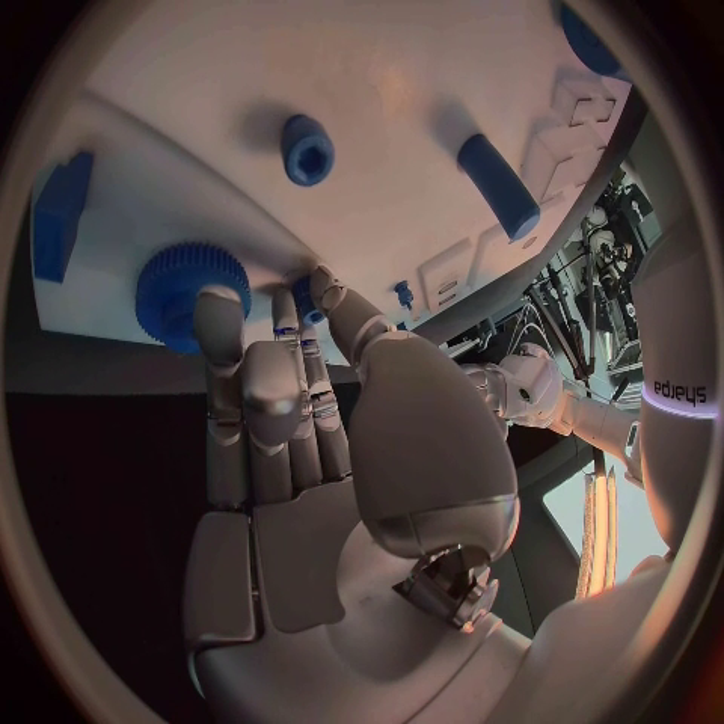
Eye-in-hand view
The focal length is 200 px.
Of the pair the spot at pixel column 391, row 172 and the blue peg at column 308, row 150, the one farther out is the spot at pixel column 391, row 172.
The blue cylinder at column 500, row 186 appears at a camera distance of 6.3 cm.
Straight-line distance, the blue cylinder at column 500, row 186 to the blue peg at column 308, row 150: 7.9 cm.
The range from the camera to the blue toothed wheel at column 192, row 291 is 7.1 cm.
